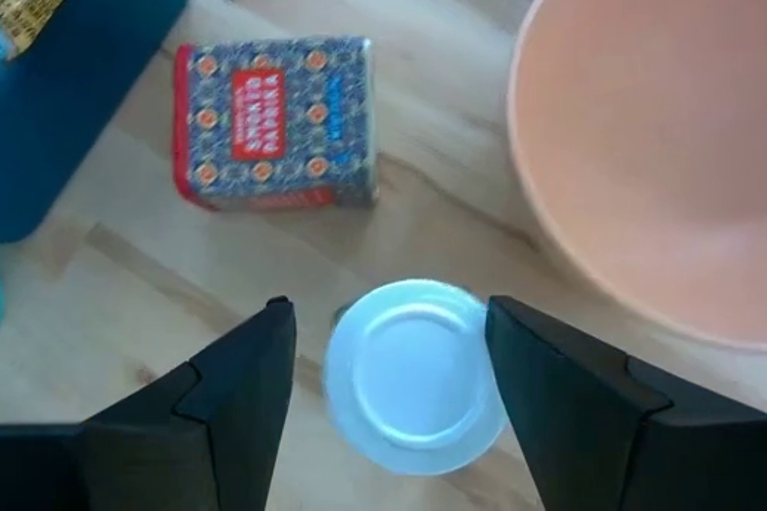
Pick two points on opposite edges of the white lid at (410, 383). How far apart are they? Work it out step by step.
Real size: about 4.4 cm
Edge pixels: (393, 284), (427, 474)
Apparent size = sqrt((427 - 393)^2 + (474 - 284)^2) = 193 px
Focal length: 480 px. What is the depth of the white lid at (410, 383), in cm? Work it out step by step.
Depth = focal length * real size / apparent size = 480 * 4.4 / 193 = 10.9 cm
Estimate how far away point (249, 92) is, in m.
0.193
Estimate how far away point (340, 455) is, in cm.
21.1
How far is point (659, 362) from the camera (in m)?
0.206
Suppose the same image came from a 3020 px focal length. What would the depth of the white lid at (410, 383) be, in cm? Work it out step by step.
Depth = focal length * real size / apparent size = 3020 * 4.4 / 193 = 68.8 cm
